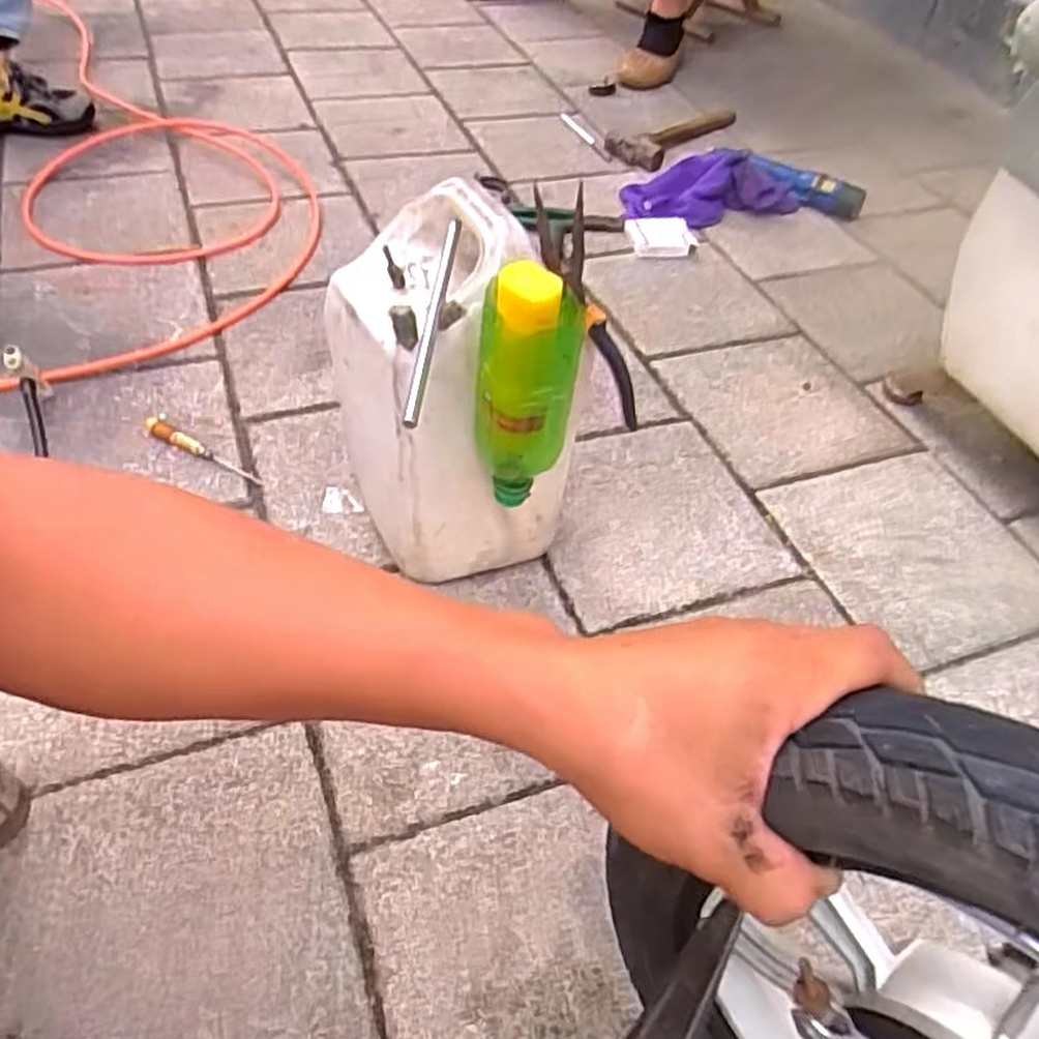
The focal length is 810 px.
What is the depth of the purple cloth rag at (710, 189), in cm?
130.5
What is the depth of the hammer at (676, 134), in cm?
148.5
